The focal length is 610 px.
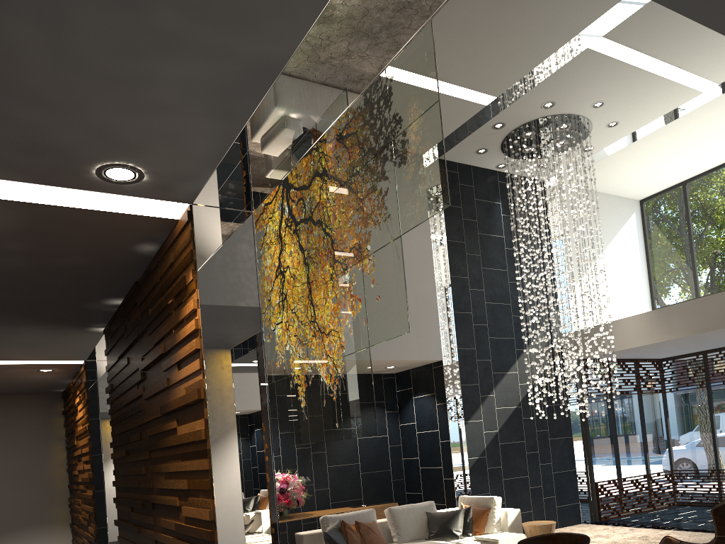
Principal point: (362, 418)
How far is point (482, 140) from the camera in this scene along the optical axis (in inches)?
353

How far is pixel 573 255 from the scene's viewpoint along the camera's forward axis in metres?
10.8

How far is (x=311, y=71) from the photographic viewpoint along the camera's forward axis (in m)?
1.96

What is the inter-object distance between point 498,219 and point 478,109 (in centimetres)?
213

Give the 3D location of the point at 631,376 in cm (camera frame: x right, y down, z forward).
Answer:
(492, -77, 1114)

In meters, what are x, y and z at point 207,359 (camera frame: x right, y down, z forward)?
(-0.73, -0.28, 2.85)

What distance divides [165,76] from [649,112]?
345 inches

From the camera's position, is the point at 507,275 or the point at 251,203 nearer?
the point at 251,203

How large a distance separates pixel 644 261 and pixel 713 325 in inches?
148

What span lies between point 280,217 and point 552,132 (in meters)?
5.77

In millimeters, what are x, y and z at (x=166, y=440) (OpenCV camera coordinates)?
(-1093, 120, 3409)

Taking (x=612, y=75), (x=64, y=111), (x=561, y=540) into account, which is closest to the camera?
(x=64, y=111)

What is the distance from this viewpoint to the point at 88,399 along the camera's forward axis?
659 cm

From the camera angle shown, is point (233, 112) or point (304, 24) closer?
point (304, 24)

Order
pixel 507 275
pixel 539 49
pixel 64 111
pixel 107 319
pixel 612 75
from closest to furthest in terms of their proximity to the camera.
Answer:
1. pixel 64 111
2. pixel 107 319
3. pixel 539 49
4. pixel 612 75
5. pixel 507 275

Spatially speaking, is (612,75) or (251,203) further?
(612,75)

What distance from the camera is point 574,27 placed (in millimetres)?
6635

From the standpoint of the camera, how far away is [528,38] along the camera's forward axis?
6.75m

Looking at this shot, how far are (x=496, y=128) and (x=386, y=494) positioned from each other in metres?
5.70

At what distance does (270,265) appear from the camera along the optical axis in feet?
17.1

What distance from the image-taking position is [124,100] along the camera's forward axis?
203 cm

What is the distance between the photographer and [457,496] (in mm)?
9007

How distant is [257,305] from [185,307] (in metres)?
0.35
